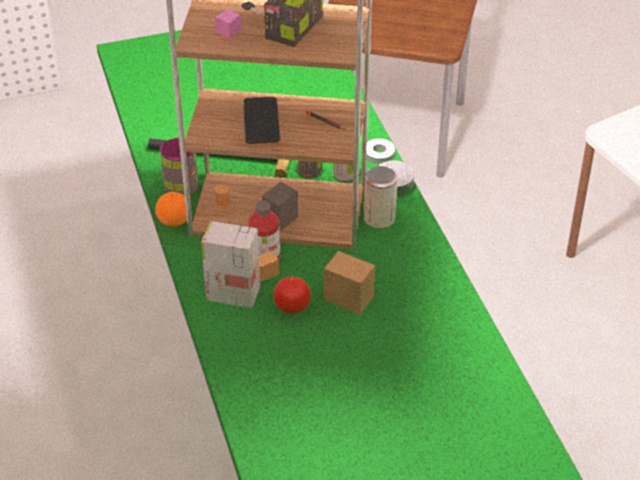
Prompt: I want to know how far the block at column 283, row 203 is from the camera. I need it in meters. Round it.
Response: 2.7 metres

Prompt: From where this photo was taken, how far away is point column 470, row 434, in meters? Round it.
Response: 2.3 metres

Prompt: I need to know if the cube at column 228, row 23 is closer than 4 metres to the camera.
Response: yep

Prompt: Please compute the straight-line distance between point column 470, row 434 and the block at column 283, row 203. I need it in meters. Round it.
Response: 0.6 metres

